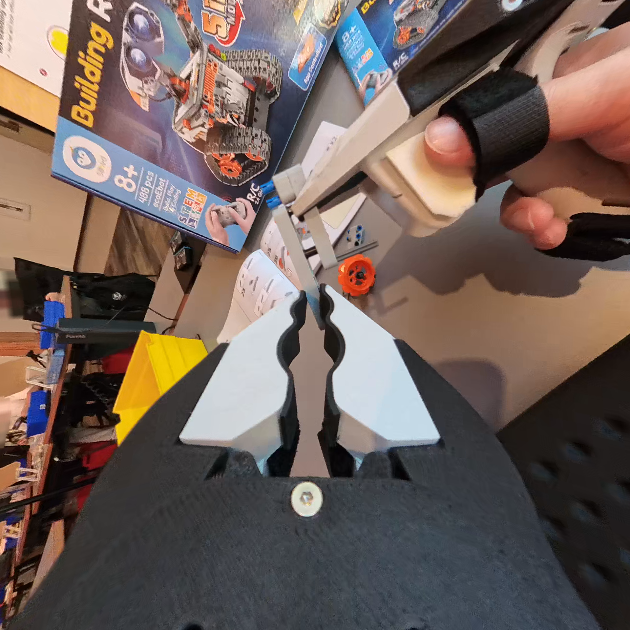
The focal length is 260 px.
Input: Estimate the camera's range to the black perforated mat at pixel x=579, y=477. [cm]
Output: 15.1 centimetres
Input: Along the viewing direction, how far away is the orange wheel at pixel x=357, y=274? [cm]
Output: 25.8 centimetres
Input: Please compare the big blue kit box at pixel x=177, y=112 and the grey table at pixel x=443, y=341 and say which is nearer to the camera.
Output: the grey table
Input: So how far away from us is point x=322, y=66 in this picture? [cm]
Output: 34.3 centimetres
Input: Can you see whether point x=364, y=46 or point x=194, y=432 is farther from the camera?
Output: point x=364, y=46
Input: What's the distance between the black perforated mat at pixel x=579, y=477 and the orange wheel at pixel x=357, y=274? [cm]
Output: 20.3 centimetres
